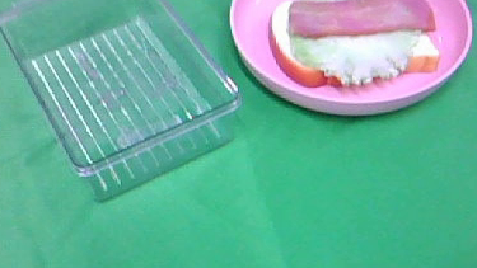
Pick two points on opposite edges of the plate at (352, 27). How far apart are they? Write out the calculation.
True size ≈ 20.8 cm
Endpoints: (230, 27), (471, 27)
Apparent size = 471 - 230 = 241 px
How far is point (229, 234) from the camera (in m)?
0.457
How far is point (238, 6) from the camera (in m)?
0.563
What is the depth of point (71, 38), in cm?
57.3
